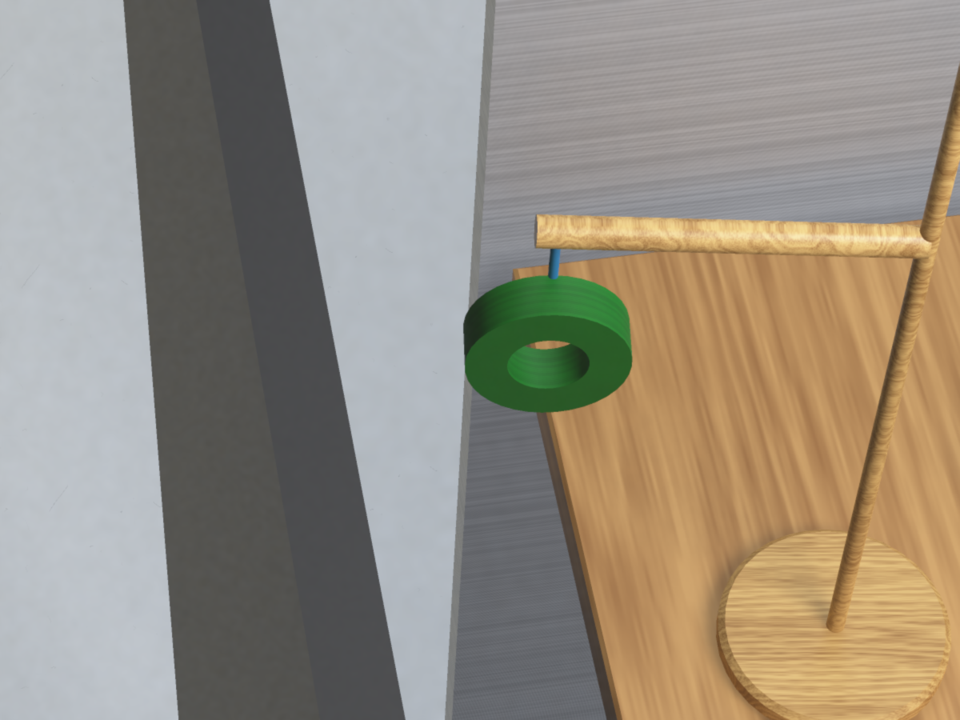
To fit around the roll of tape seen at <542, 320>, the fingers should spread 0.2 ft.
The depth of the roll of tape seen at <542, 320> is 4.1 ft.
